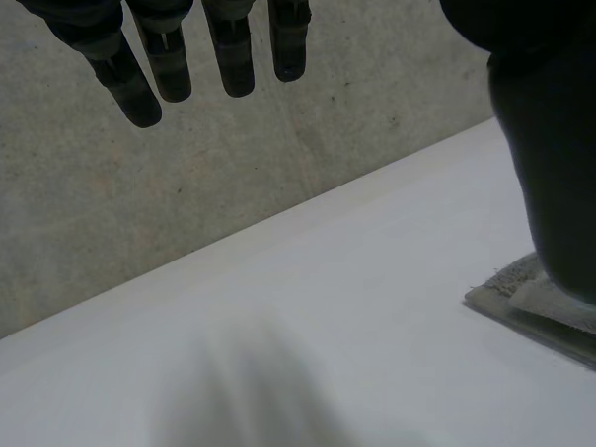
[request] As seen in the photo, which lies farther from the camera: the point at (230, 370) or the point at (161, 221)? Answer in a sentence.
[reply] The farther one is the point at (161, 221).
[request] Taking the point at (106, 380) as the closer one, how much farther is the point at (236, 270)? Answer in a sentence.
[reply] The point at (236, 270) sits 136 mm further back.
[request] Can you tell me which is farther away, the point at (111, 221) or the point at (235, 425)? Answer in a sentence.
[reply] The point at (111, 221) is the more distant one.
